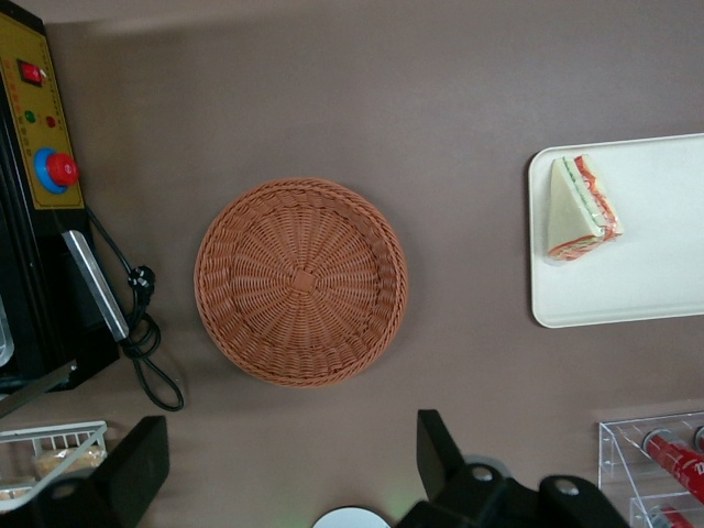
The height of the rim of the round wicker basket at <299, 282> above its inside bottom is 0.043 metres.
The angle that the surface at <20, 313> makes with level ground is 1°.
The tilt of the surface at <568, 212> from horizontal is 84°.
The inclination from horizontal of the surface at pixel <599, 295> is 0°.
